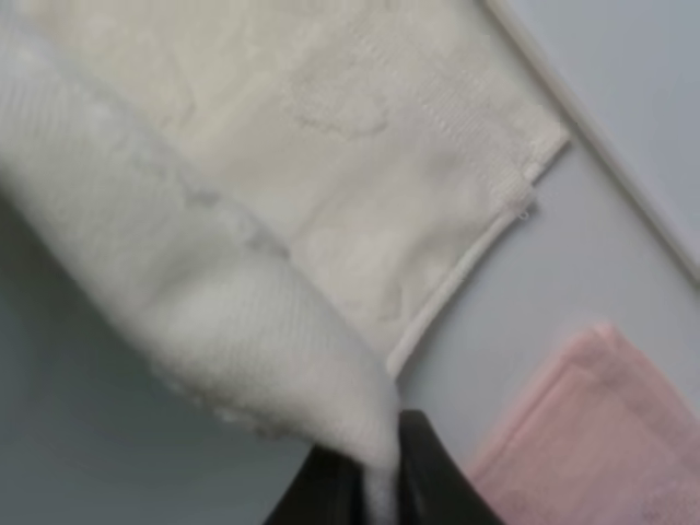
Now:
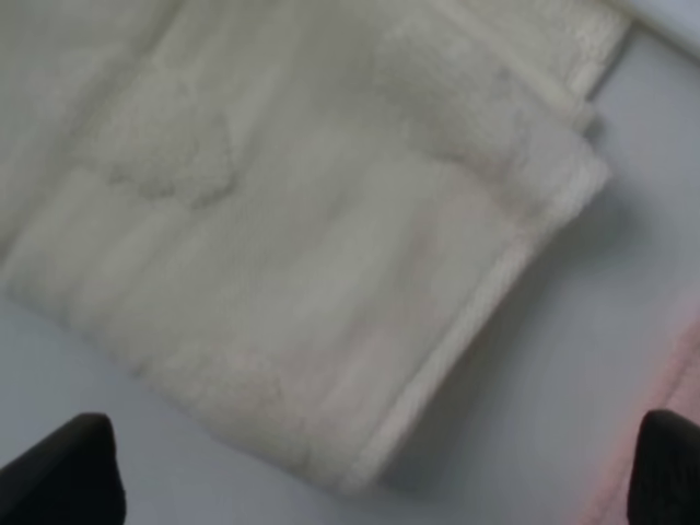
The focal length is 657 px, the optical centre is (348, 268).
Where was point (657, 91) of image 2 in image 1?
[553, 192]
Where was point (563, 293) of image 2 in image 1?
[471, 310]
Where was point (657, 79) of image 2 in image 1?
[554, 185]
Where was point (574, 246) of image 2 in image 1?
[484, 279]
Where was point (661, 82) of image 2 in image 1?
[556, 188]
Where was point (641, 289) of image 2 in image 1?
[518, 319]
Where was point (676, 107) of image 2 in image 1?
[561, 206]
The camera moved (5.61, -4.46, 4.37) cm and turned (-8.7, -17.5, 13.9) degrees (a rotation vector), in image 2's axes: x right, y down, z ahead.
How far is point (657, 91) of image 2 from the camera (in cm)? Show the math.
Match in image 1: (553, 192)
Lens distortion: small
Corrected for the turn = (553, 192) rotated by (8.7, 17.5, -13.9) degrees = (772, -17)
Parallax in x = 772 - 657 = 115 px
Pixels from centre = 772 - 348 = 424 px
Depth = (focal length × move right - pixels from centre × move ahead) / parallax = (657 × 5.61 - 424 × 4.37) / 115 = (3685.77 - 1852.88) / 115 = 1832.89 / 115 = 15.9 cm
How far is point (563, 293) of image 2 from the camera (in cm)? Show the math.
Match in image 1: (471, 310)
Lens distortion: small
Corrected for the turn = (471, 310) rotated by (8.7, 17.5, -13.9) degrees = (693, 148)
Parallax in y = 148 - 293 = -145 px
Pixels from centre = 148 - 268 = -120 px
Depth = (focal length × move down - pixels from centre × move ahead) / parallax = (657 × (-4.46) - (-120) × 4.37) / (-145) = (-2930.22 - (-524.4)) / (-145) = -2405.82 / (-145) = 16.6 cm
